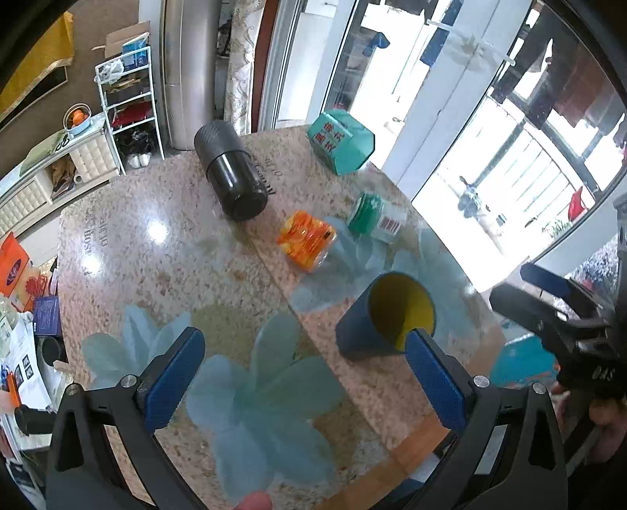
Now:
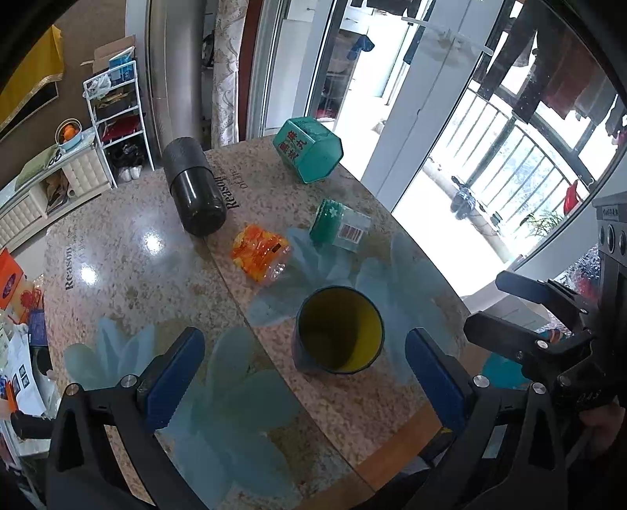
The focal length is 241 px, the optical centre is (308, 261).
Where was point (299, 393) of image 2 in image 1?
[343, 378]
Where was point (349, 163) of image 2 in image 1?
hidden
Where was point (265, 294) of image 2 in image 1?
[308, 281]
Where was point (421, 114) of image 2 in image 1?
[441, 115]
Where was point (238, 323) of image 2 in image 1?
[282, 310]
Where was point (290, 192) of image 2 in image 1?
[325, 182]
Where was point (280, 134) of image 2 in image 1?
[315, 125]
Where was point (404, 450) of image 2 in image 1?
[433, 433]
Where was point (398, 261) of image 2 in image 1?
[426, 254]
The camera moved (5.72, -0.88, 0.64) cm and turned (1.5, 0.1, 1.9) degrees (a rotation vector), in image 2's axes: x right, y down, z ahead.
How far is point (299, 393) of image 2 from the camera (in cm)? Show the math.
Same point in image 1: (343, 378)
Lens distortion: too large to triangulate
Estimated depth ≈ 25.7 cm
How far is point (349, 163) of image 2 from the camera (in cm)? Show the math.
Same point in image 1: hidden, so can't triangulate
Estimated depth ≈ 186.3 cm
